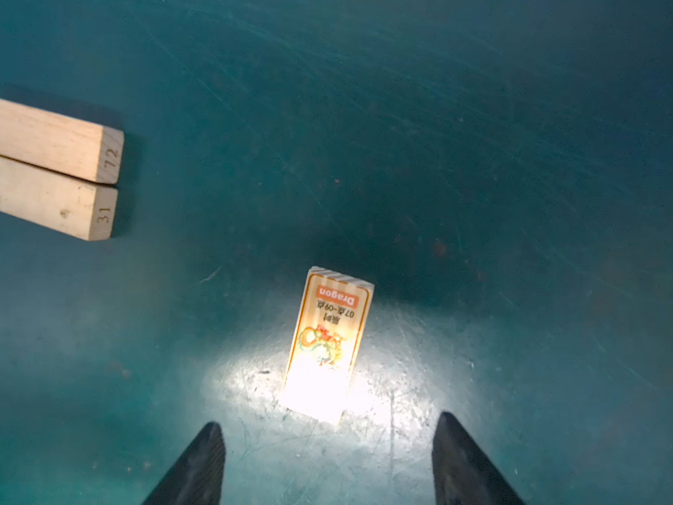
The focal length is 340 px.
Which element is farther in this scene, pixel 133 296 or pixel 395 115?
pixel 133 296

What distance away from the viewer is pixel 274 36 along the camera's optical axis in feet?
0.491

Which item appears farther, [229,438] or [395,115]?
[229,438]

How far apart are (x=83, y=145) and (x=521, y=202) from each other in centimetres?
19.8

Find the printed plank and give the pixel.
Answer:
[330,334]

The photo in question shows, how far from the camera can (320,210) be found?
0.156 meters

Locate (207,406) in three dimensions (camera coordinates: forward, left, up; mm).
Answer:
(173, 68, -75)

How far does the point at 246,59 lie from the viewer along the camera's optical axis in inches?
5.98

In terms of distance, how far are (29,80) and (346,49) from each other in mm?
165

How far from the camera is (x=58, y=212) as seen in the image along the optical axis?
0.154 meters

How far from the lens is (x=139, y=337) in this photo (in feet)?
0.567

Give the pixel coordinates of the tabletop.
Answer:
[561,126]

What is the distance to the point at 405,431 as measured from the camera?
163mm

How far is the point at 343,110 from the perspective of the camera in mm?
150

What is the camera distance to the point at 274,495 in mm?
174

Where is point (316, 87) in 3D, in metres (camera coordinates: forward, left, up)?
(0.150, 0.009, 0.070)

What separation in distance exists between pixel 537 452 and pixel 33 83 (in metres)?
0.298

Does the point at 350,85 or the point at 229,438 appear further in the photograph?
the point at 229,438

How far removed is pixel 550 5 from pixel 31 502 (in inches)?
14.10
